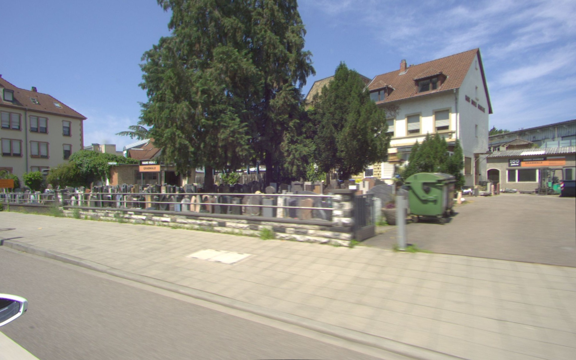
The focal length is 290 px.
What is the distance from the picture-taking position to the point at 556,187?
23742 mm

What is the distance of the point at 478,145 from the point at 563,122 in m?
13.6

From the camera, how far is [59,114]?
42.5m

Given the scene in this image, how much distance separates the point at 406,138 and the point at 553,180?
12.0 metres

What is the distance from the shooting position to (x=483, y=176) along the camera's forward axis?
94.0 ft

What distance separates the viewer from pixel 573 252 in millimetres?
5358

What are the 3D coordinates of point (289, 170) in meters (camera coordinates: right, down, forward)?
(0.09, -0.86, 17.25)

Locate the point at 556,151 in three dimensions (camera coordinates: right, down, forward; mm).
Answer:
(25268, -3121, 27757)

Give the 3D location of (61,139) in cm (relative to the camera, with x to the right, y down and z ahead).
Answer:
(-3321, -650, 4319)

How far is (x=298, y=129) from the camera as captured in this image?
61.0 feet

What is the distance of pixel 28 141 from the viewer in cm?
3967

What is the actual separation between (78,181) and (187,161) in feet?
89.1

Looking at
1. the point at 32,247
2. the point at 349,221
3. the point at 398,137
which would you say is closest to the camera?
the point at 349,221

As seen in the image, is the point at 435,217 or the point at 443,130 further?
the point at 443,130

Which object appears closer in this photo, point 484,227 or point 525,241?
point 525,241

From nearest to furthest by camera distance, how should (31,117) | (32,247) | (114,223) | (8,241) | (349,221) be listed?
(349,221) → (32,247) → (8,241) → (114,223) → (31,117)

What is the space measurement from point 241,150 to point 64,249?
286 inches

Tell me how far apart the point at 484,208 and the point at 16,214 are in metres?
21.6

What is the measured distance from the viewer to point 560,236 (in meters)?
6.54

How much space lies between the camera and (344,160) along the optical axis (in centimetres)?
1853

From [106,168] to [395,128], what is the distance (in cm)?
2971

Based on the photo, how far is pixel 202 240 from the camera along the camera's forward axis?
7.38 metres

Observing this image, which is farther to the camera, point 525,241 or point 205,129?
point 205,129
